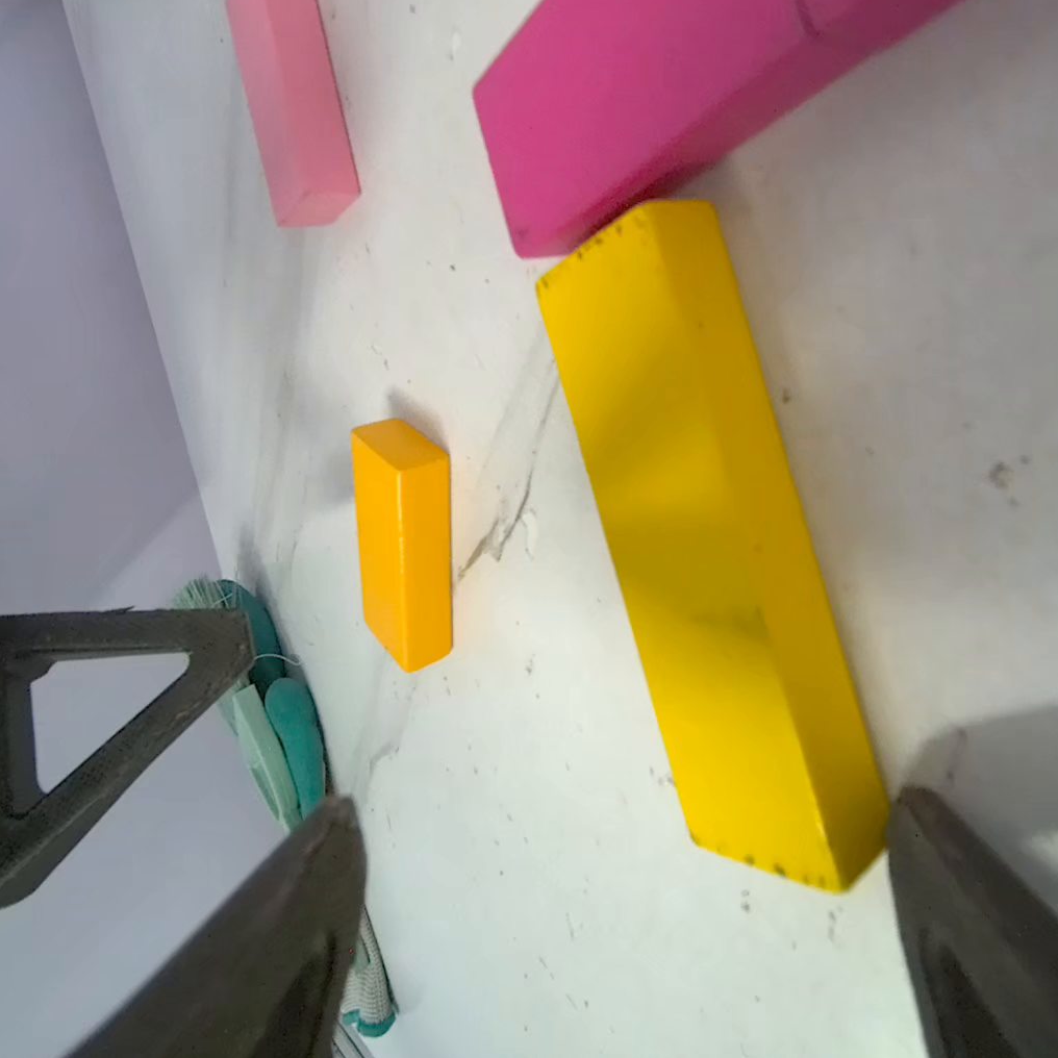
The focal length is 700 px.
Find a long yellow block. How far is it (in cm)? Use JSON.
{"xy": [713, 535], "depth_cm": 10.0}
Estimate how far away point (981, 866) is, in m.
0.076
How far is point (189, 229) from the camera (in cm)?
35.2
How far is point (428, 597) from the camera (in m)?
0.197
